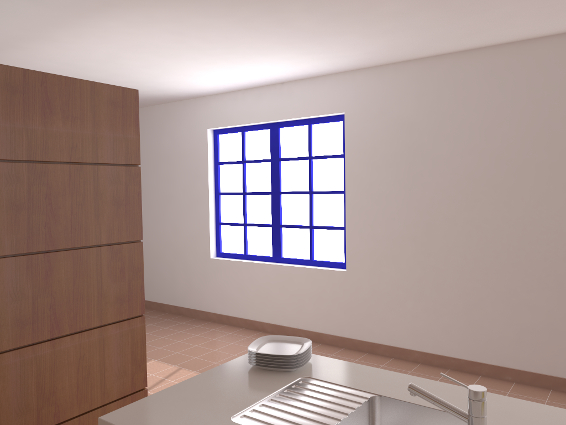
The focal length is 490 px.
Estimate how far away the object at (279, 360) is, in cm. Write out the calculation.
Edges: (248, 360), (311, 358)
Actual span ≈ 24.0 cm
Apparent span = √((311 − 248)² + (360 − 358)²) = 63 px
Distance = focal length × actual span / apparent span = 490 × 24.0 / 63 = 186.7 cm
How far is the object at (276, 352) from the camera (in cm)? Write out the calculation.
Edges: (248, 353), (311, 348)
Actual span ≈ 24.3 cm
Apparent span = √((311 − 248)² + (353 − 348)²) = 63 px
Distance = focal length × actual span / apparent span = 490 × 24.3 / 63 = 189.0 cm
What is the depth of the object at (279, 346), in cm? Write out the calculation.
Edges: (250, 343), (310, 347)
Actual span ≈ 22.8 cm
Apparent span = √((310 − 250)² + (347 − 343)²) = 60 px
Distance = focal length × actual span / apparent span = 490 × 22.8 / 60 = 186.2 cm
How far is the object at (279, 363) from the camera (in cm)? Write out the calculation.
Edges: (248, 361), (307, 362)
Actual span ≈ 22.7 cm
Apparent span = √((307 − 248)² + (362 − 361)²) = 59 px
Distance = focal length × actual span / apparent span = 490 × 22.7 / 59 = 188.5 cm
